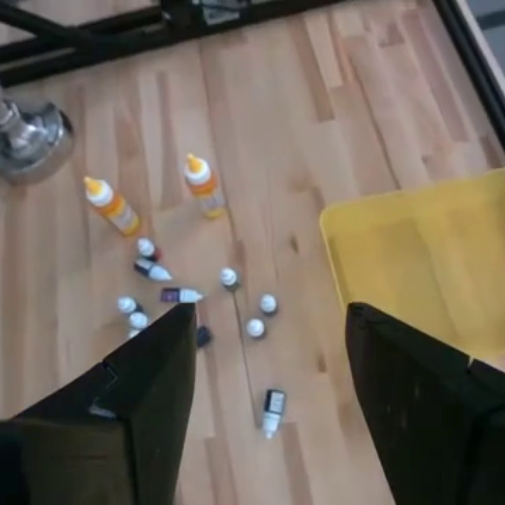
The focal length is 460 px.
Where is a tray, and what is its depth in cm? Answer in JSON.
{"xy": [459, 253], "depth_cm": 52.2}
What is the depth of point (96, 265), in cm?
58.7
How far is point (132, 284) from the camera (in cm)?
57.0
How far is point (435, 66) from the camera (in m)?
0.62
